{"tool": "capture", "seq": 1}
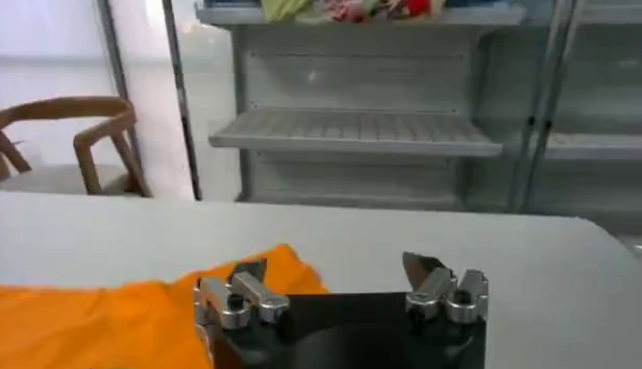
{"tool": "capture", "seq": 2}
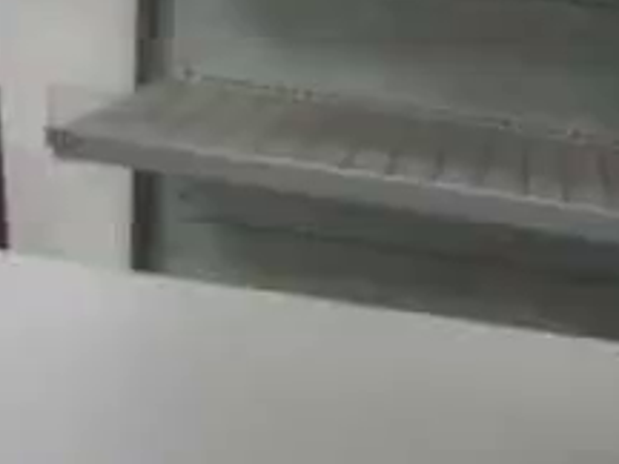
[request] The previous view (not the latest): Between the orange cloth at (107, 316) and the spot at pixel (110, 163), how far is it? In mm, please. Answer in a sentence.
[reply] The spot at pixel (110, 163) and the orange cloth at (107, 316) sit about 1805 mm from each other.
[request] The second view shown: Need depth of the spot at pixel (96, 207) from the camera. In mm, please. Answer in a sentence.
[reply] Along the camera's viewing axis, the spot at pixel (96, 207) is 1516 mm out.
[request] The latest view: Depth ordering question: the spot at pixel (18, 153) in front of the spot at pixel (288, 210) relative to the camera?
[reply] yes
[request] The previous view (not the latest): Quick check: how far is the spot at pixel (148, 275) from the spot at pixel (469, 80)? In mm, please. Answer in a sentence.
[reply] The 3D distance between the spot at pixel (148, 275) and the spot at pixel (469, 80) comes to 1258 mm.
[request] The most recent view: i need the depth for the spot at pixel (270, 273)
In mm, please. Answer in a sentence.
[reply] Seen from the camera, the spot at pixel (270, 273) lies at a depth of 1648 mm.
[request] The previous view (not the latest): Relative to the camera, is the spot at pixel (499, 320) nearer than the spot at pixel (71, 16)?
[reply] yes
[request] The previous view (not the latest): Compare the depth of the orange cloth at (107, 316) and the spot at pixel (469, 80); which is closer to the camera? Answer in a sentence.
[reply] Between the orange cloth at (107, 316) and the spot at pixel (469, 80), the lens is nearest to the orange cloth at (107, 316).
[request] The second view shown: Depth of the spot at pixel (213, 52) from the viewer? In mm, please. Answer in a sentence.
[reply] The scene depth at the spot at pixel (213, 52) is 1596 mm.
